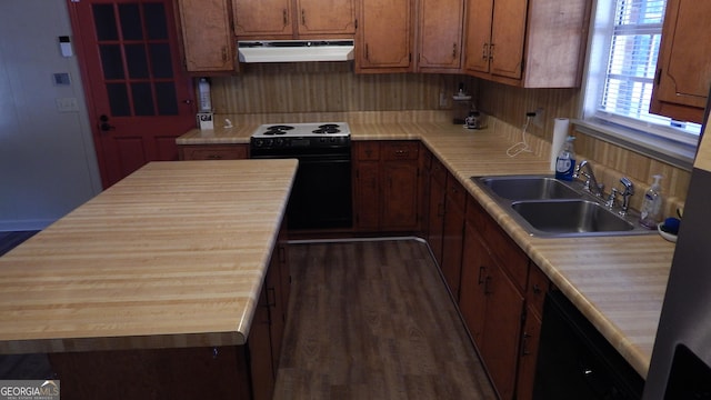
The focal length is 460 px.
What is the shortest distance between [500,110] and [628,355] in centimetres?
279

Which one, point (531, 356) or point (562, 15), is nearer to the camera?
point (531, 356)

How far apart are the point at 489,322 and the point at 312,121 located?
260cm

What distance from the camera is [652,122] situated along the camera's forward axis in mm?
1965

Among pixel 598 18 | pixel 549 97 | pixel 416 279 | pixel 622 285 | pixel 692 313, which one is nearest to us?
pixel 692 313

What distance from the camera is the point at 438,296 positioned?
3.00 meters

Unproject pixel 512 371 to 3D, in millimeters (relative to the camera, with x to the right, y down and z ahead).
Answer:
(608, 664, 1790)

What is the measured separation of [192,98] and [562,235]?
3347 millimetres

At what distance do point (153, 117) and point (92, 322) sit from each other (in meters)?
3.30

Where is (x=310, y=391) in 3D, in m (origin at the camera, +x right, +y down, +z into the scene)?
(-0.21, 0.90, 2.18)

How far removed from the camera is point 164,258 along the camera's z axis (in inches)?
55.9

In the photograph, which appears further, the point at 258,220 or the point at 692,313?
the point at 258,220

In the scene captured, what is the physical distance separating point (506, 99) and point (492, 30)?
69 cm

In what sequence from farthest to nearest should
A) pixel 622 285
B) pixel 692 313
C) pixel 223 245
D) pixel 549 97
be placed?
pixel 549 97 → pixel 223 245 → pixel 622 285 → pixel 692 313

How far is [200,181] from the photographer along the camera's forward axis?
2.27 meters

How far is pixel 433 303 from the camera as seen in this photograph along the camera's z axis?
2.91m

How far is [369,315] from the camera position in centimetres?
281

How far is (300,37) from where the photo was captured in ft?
11.8

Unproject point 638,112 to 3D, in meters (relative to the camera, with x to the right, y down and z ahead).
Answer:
(1.27, -0.39, 2.08)

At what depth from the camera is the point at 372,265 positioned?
3.47 metres

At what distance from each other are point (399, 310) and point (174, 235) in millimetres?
1633

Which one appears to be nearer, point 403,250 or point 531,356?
point 531,356

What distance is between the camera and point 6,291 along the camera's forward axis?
1235 mm
